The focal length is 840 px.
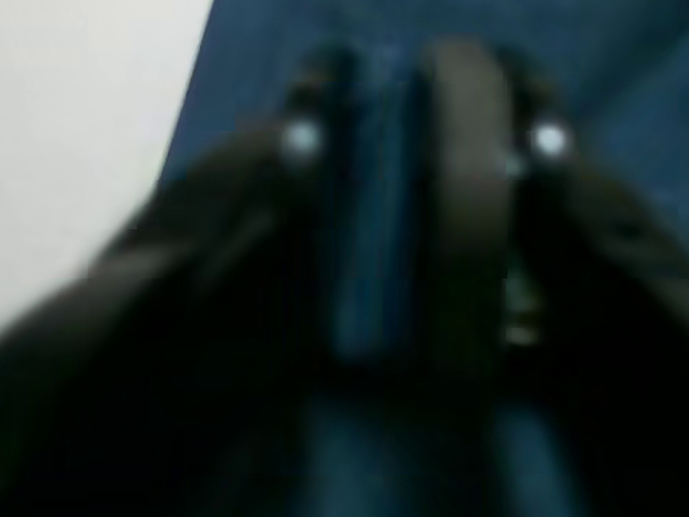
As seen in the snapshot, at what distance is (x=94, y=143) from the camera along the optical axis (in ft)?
0.56

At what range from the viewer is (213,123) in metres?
0.15

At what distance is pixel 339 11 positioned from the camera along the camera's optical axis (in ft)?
0.49

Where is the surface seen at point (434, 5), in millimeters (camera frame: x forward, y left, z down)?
(149, -17, -47)

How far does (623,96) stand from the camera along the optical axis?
0.14 meters

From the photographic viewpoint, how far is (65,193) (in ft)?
0.56

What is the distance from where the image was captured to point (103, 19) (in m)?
0.18

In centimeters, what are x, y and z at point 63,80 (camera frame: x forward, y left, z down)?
(17.5, 5.8, -3.7)

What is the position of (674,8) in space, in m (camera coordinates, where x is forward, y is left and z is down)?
(0.143, -0.060, -0.045)

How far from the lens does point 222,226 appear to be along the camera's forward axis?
0.290 feet

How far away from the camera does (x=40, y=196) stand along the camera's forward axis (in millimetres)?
172

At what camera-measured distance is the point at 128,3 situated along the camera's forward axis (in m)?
0.17
